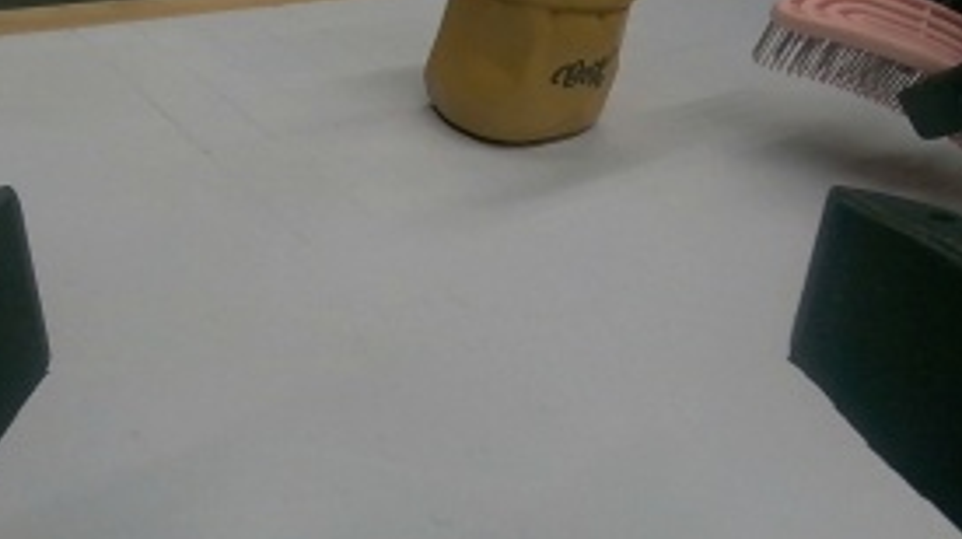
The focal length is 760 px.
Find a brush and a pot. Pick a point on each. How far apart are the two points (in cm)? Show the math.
Brush: pixel (893, 50), depth ≈ 31.1 cm
Pot: pixel (533, 33), depth ≈ 30.0 cm
Difference across the image ≈ 15.2 cm
Depth difference = 31.1 − 30.0 = 1.1 cm
Distance = √(difference across the image² + depth difference²) = √(15.2² + 1.1²) = 15.2 cm
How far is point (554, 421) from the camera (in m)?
0.198
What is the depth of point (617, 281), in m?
0.255
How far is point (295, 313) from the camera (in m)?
0.223
